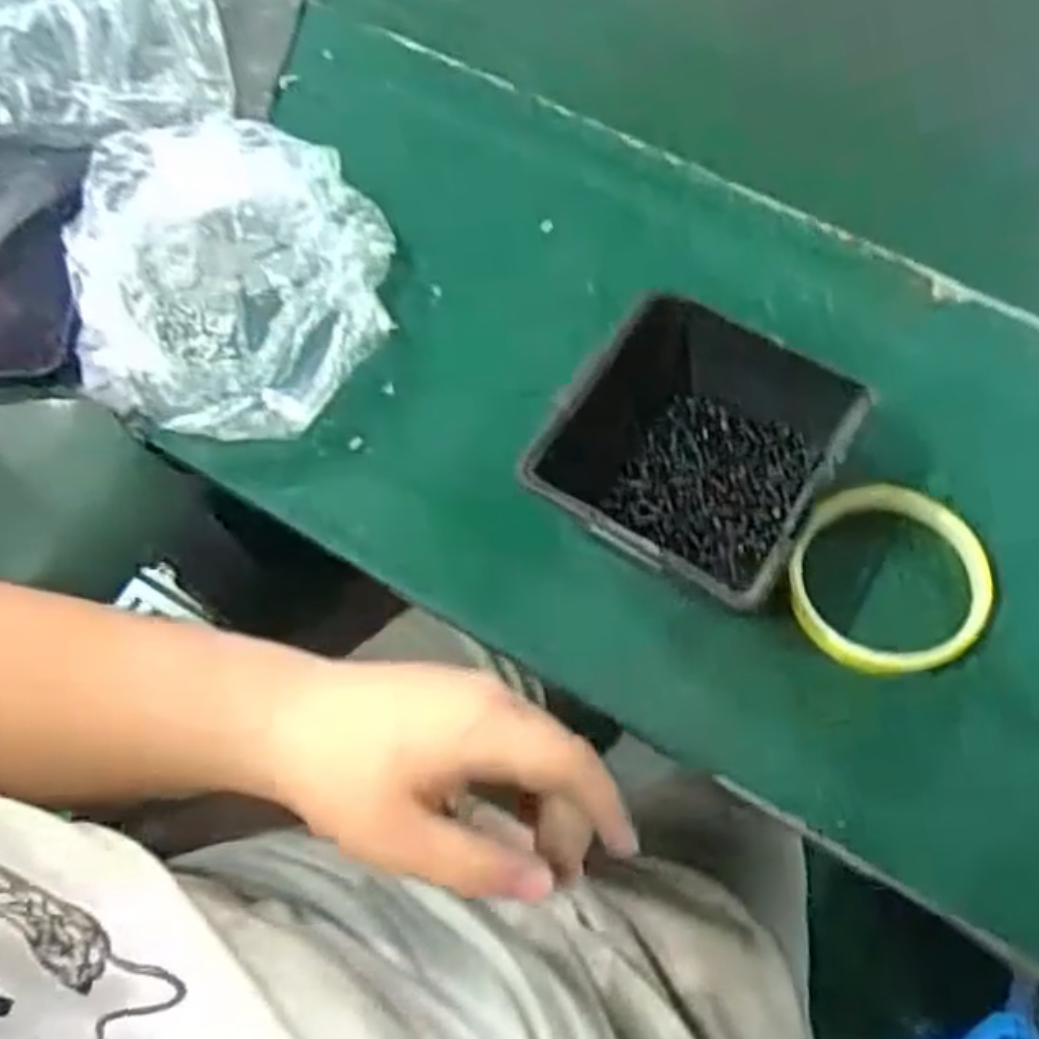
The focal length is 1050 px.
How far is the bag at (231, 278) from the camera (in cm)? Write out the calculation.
Edges: (67, 253), (396, 253)
True span ≈ 16.7 cm
Span in pixels = 396 - 67 = 329 px
Distance from the camera = focal length · true span / span in pixels = 1050 · 16.7 / 329 = 53.3 cm
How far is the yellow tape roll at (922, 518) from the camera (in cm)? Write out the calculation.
Edges: (786, 579), (996, 579)
True span ≈ 9.6 cm
Span in pixels = 996 - 786 = 210 px
Distance from the camera = focal length · true span / span in pixels = 1050 · 9.6 / 210 = 48.0 cm
